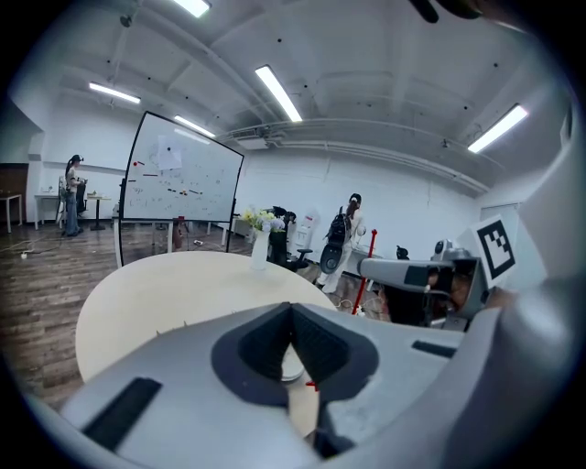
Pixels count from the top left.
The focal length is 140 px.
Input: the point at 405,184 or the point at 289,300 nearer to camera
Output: point at 289,300
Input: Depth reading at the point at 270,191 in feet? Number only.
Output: 12.2
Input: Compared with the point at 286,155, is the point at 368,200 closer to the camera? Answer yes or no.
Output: yes
